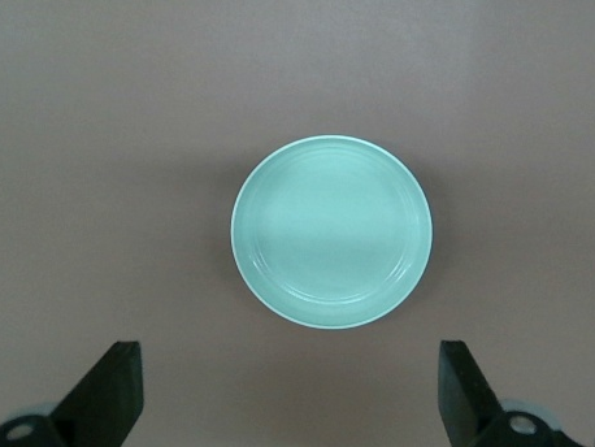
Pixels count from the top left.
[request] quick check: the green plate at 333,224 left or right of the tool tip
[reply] Right
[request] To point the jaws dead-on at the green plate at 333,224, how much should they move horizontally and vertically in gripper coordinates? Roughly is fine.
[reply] 2 cm right, 3 cm down
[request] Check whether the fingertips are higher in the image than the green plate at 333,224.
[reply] No
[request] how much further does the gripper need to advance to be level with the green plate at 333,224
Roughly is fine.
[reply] 35 cm
